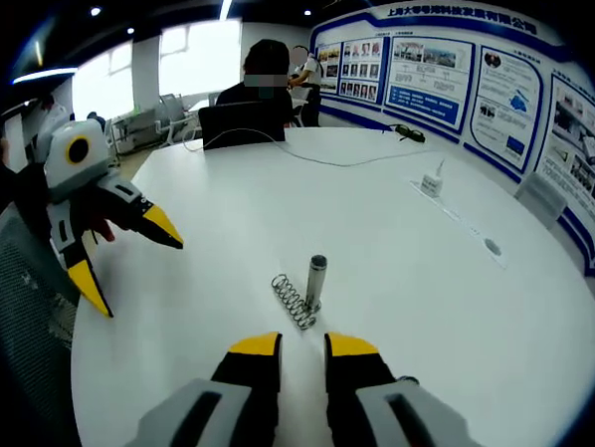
<question>Which has more distance from the camera: the surface at (x=216, y=161) or the pin?</question>
<answer>The surface at (x=216, y=161)</answer>
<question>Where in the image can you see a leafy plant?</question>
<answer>Leafy plant not visible</answer>
<question>Which one is more distant from the lens: the surface at (x=357, y=138) or the surface at (x=355, y=301)?</question>
<answer>The surface at (x=357, y=138)</answer>
<question>Check whether the camera can see a spring. Answer yes or no.</question>
<answer>Yes</answer>
